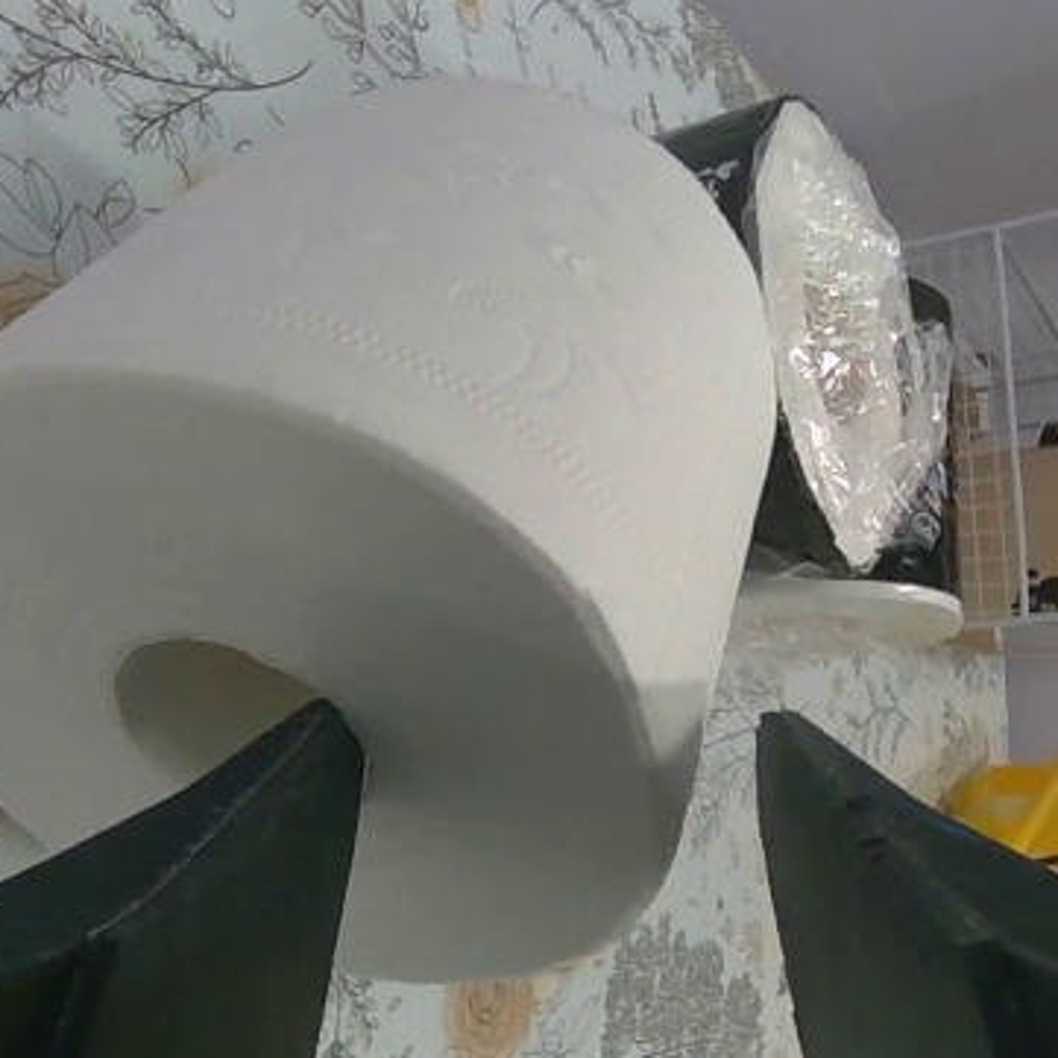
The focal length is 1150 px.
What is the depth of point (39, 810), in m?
0.172
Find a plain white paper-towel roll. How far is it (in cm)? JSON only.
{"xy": [397, 432], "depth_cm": 10.3}
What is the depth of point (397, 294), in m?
0.114
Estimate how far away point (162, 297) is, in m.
0.109
